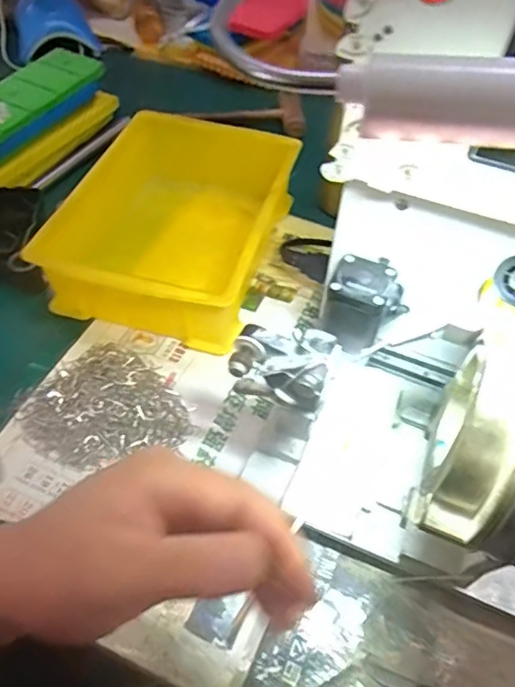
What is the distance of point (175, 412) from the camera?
43.0cm

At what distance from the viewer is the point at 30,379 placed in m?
0.447

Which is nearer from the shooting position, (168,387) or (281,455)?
(281,455)

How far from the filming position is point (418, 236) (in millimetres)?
372

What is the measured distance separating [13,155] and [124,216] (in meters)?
0.137

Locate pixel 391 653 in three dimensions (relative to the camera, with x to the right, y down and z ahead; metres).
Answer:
(0.082, 0.188, 0.330)

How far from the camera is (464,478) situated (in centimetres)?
23.5

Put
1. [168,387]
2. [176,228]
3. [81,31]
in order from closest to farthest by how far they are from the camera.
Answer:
[168,387], [176,228], [81,31]

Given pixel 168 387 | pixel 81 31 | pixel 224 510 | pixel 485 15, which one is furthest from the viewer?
pixel 81 31

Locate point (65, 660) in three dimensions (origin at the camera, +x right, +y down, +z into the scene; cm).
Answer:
(-16.1, 26.6, 45.5)

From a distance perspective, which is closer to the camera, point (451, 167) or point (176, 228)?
point (451, 167)

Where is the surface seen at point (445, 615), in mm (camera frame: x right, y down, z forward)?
(119, 172, 343)

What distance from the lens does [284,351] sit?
0.314 meters

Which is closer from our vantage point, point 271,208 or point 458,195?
point 458,195

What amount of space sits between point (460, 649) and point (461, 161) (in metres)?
0.292

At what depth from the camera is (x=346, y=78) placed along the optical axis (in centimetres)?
15.2

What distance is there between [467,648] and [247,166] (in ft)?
1.632

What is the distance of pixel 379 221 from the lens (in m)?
0.375

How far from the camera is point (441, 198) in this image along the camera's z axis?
308 millimetres

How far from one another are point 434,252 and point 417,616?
238 mm

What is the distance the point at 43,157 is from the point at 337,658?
551mm

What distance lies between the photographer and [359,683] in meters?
0.322

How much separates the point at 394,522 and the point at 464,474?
0.470ft
